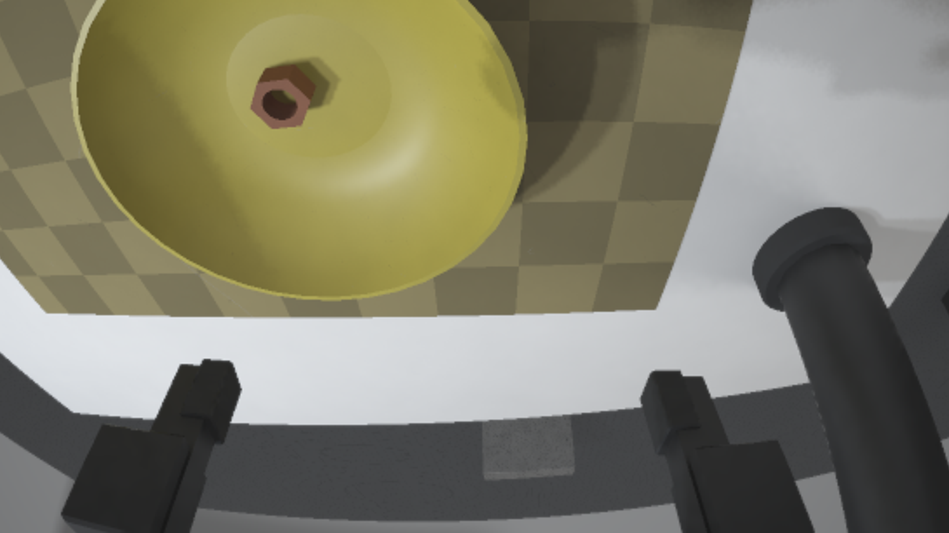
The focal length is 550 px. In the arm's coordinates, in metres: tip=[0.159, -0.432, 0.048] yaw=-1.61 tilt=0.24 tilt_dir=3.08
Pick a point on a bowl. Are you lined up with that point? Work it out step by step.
Bowl: at (368, 138)
Where the gripper would land: (448, 87)
Offset right in the picture ≈ -0.039 m
Offset up in the picture ≈ -0.037 m
Picture right, in the arm's axes = (cos(yaw), sin(yaw)) = (cos(-1.61), sin(-1.61)) = (-0.039, -0.999)
Picture up, in the arm's axes = (-sin(yaw), cos(yaw)) = (0.999, -0.039)
Move = offset right * picture right + offset up * picture up = -0.039 * (-0.039, -0.999) + (-0.037) * (0.999, -0.039) = (-0.035, 0.040) m
Target = tip + move = (0.159, -0.432) + (-0.035, 0.040) = (0.124, -0.392) m
Distance to move = sqrt((-0.035)^2 + 0.040^2) = 0.053 m
Lined up (within 0.02 m)? 0.053 >= 0.02, so no
